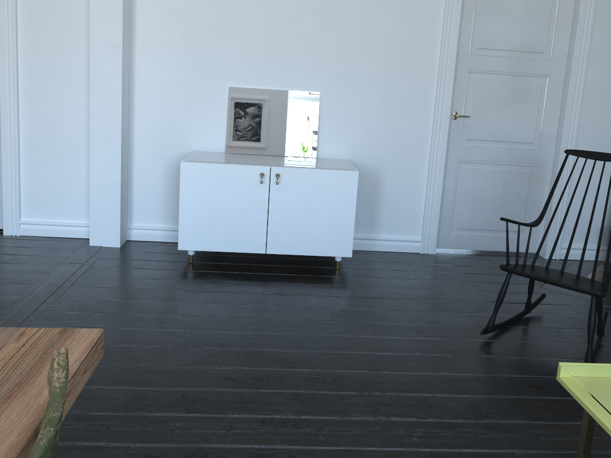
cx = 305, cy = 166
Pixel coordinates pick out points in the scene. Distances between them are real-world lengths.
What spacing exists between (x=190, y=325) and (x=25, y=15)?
2.63 metres

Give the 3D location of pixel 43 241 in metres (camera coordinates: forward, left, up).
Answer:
(3.96, 1.98, -0.56)

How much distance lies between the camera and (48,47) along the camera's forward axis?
3869mm

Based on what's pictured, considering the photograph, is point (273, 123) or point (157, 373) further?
point (273, 123)

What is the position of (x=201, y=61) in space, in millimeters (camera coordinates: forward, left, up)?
(3950, 778, 787)

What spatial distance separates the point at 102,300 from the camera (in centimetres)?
299

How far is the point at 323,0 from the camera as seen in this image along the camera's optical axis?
3932 mm

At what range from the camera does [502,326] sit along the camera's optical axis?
9.68ft

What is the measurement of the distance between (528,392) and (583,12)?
9.83 feet

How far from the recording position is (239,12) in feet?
12.8

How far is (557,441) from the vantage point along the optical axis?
201cm

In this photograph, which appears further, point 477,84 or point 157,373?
point 477,84

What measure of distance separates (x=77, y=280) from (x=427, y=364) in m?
2.14

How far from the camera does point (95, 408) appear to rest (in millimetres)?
2027

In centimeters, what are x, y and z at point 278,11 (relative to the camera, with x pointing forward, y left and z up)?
(393, 20, 116)

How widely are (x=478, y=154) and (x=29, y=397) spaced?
3.86 metres

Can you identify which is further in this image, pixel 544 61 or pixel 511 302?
pixel 544 61

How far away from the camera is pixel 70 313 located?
9.20ft

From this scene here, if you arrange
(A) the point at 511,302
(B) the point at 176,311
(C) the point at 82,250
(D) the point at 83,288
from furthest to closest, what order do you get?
1. (C) the point at 82,250
2. (A) the point at 511,302
3. (D) the point at 83,288
4. (B) the point at 176,311

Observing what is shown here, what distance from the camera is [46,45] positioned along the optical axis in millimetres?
3865

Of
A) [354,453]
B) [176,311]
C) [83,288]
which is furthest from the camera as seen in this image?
[83,288]

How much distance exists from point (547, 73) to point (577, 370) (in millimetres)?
7121

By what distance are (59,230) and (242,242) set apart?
5.05 ft
